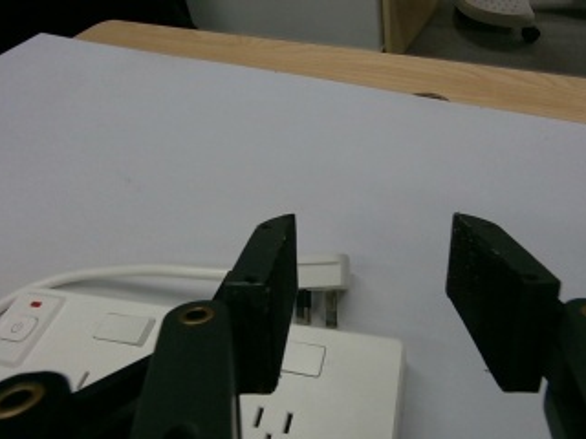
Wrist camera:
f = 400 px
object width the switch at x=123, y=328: 1.4cm
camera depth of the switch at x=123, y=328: 19.6cm
